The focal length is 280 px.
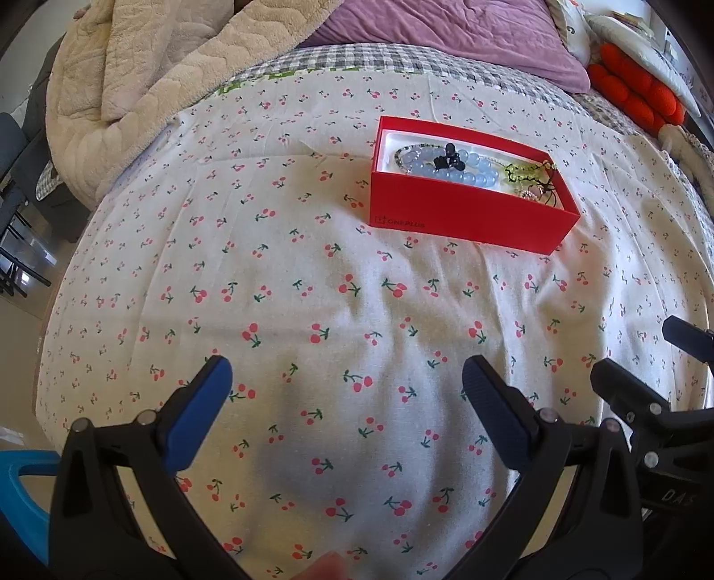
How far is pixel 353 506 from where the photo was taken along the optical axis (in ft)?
0.39

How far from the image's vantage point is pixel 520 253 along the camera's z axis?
203 millimetres

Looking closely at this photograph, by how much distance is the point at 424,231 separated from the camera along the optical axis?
8.53 inches

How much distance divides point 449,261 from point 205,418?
0.19 meters

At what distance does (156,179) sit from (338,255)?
0.30 meters

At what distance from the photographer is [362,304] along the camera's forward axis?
186mm

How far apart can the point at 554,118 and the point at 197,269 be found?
1.796ft

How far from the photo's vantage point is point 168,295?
0.20m

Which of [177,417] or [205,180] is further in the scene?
[205,180]

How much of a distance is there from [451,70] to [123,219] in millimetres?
541

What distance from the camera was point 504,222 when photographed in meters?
0.19

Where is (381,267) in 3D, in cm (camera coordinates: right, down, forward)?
(2.7, -1.0, 20.0)

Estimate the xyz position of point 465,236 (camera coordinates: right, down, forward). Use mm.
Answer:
(100, -37, 211)

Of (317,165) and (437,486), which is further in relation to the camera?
(317,165)

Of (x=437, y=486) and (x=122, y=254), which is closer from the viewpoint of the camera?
(x=437, y=486)

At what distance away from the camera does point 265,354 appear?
0.562ft

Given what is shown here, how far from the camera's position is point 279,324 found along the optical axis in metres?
0.18

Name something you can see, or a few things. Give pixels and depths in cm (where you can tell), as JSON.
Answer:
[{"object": "green bead string", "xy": [527, 172]}, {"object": "pale blue bead bracelet", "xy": [468, 178]}, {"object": "red box", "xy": [464, 214], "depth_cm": 19.1}, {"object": "cherry-print bedsheet", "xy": [313, 290], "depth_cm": 19.2}]
